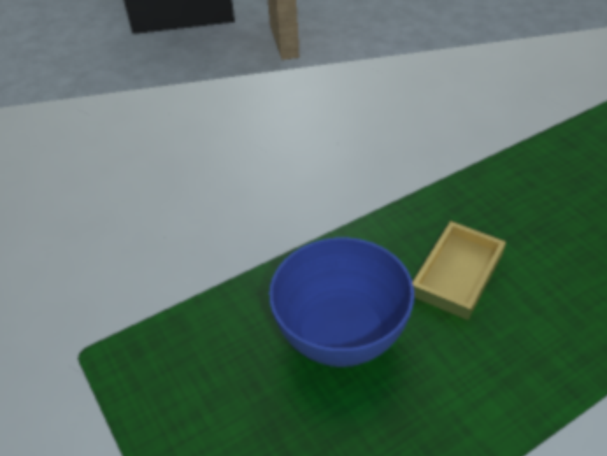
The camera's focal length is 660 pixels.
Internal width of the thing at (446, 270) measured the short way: 0.041 meters
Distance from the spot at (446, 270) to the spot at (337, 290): 0.090 meters
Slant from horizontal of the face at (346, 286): 56°
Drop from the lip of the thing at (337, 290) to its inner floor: 0.045 meters
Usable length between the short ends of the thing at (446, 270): 0.070 meters
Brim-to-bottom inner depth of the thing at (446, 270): 0.010 meters
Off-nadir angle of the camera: 44°
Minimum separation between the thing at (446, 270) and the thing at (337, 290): 0.023 meters
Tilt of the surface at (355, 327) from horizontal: 0°
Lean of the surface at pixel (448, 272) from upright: 90°
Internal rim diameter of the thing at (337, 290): 0.095 meters
